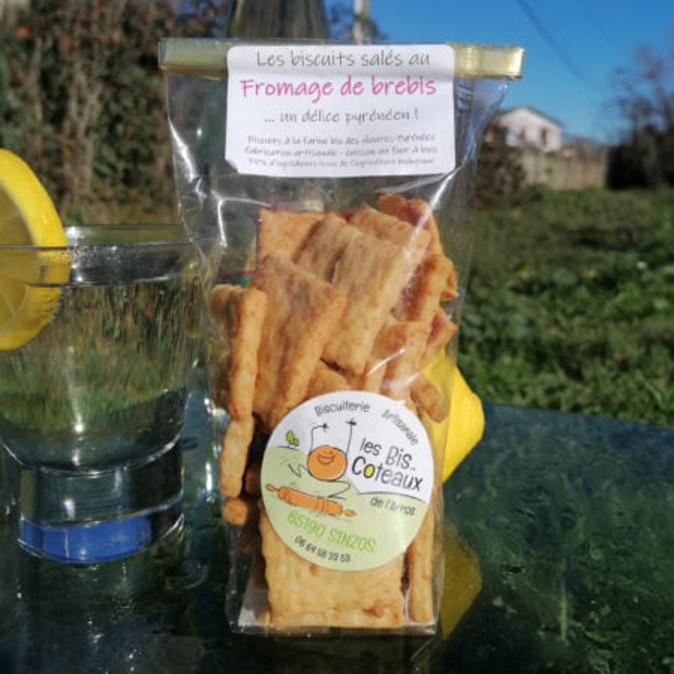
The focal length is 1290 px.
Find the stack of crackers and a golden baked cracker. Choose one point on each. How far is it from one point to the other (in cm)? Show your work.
Stack of crackers: pixel (322, 348), depth ~ 44.1 cm
Golden baked cracker: pixel (291, 334), depth ~ 44.1 cm
Offset in the image plane ~ 1.2 cm
Depth offset = 44.1 - 44.1 = 0.0 cm
Straight-line distance = sqrt(offset in the image plane**2 + depth offset**2) = sqrt(1.2**2 + 0.0**2) = 1.2 cm
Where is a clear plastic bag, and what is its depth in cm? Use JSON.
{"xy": [331, 309], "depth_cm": 43.8}
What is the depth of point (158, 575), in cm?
48.4
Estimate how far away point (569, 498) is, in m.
0.544
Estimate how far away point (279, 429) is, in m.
0.448
